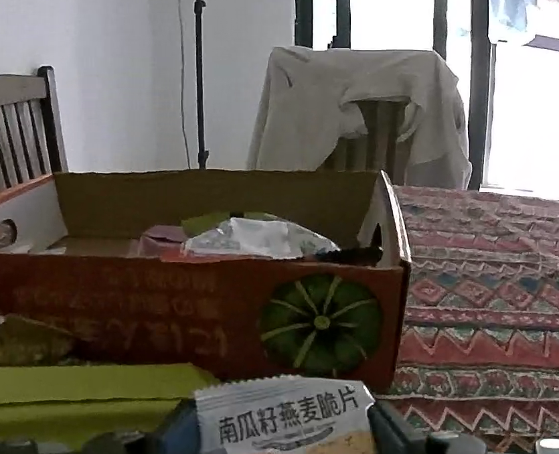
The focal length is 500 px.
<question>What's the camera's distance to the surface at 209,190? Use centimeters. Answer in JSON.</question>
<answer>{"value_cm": 45}</answer>
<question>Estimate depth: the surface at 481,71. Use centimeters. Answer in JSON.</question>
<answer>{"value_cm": 192}</answer>
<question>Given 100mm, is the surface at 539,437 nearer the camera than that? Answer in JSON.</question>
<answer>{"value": false}</answer>
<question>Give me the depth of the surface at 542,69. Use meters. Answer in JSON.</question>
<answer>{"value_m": 3.17}</answer>
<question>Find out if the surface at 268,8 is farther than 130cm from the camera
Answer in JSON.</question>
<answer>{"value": true}</answer>
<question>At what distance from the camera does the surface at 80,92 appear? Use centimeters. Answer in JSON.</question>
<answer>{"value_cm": 142}</answer>
